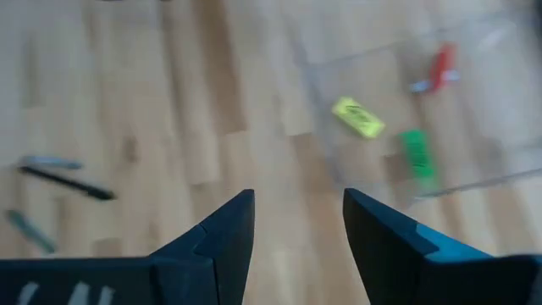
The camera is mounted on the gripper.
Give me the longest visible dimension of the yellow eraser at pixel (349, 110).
roughly 5.7 centimetres

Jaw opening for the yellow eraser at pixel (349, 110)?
roughly 2.2 centimetres

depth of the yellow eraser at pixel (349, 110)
roughly 29.4 centimetres

